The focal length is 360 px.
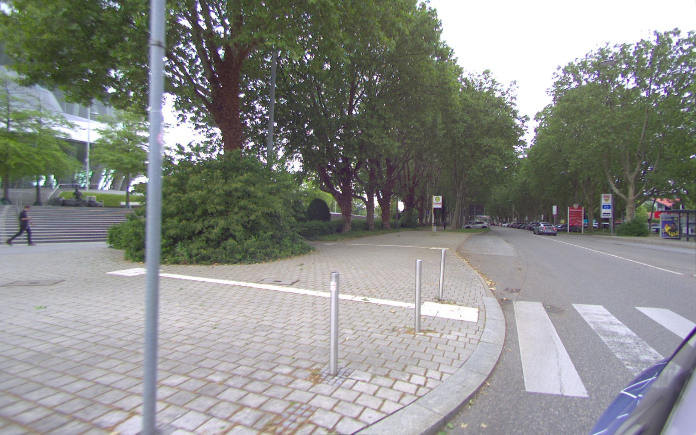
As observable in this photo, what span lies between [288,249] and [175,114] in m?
10.1

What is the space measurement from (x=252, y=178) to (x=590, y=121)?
41.2 meters

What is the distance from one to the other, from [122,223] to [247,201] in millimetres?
5678

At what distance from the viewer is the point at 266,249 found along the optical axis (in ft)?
36.3

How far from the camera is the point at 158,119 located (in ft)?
7.20

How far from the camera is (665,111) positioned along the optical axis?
3401cm

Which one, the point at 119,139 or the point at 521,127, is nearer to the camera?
the point at 119,139

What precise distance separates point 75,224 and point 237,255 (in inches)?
713

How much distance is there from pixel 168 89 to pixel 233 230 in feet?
29.6

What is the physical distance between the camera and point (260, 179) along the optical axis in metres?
12.8

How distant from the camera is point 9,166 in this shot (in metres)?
27.7

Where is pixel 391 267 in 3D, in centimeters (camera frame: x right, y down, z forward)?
(129, 142, 974)

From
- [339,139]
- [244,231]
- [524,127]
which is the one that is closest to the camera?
[244,231]

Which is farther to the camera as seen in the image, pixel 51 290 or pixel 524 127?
pixel 524 127

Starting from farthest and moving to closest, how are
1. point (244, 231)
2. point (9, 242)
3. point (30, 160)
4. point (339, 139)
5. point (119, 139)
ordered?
1. point (119, 139)
2. point (30, 160)
3. point (339, 139)
4. point (9, 242)
5. point (244, 231)

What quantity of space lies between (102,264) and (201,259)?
2.42 metres

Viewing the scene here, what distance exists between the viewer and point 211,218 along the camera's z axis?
10993 mm

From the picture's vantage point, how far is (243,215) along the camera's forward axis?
11137mm

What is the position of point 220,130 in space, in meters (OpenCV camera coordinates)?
(-5.04, -3.28, 14.84)

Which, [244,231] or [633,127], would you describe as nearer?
[244,231]

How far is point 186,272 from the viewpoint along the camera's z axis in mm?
8640

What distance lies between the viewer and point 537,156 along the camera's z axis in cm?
6575

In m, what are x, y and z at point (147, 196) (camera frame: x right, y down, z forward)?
(-6.10, -0.51, 11.20)
